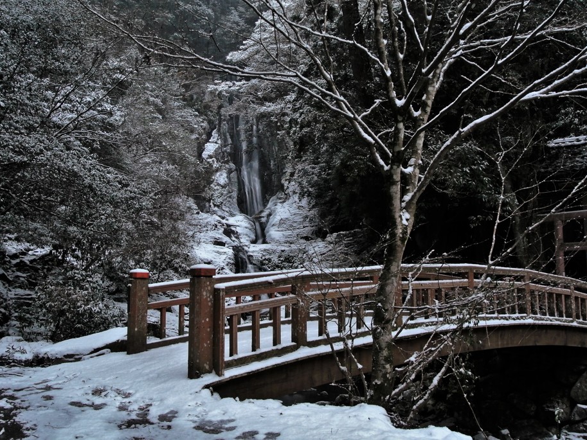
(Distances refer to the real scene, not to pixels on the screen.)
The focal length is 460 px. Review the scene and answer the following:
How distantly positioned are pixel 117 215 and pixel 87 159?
144 cm

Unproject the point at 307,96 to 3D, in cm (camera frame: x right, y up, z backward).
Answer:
(39, 338, -1247)

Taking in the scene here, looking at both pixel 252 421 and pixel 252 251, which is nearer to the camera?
pixel 252 421

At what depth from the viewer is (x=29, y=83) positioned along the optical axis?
9.72m

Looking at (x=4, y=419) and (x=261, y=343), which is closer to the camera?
(x=4, y=419)

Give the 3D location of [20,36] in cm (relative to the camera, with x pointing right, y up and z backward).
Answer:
(-611, 412, -1032)

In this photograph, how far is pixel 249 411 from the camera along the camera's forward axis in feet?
12.5

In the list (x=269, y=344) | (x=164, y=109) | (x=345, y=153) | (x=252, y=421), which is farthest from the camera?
(x=164, y=109)

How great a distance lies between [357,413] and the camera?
3.52 m

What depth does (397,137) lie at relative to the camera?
446cm

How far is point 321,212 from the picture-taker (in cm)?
1768

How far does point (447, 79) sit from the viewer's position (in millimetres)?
10818

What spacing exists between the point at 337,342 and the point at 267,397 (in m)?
1.27

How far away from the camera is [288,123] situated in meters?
15.0

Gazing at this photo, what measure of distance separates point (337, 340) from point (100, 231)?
685cm

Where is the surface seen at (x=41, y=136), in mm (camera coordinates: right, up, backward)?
(-5061, 1679, -9242)

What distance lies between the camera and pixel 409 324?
260 inches

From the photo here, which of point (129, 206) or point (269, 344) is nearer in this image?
point (269, 344)

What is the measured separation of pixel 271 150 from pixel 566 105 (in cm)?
1765

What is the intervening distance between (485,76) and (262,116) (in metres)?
19.7

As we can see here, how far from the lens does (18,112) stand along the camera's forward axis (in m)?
9.58

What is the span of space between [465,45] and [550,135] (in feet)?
32.1

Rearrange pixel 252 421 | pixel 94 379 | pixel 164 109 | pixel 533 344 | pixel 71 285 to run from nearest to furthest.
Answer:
pixel 252 421
pixel 94 379
pixel 533 344
pixel 71 285
pixel 164 109
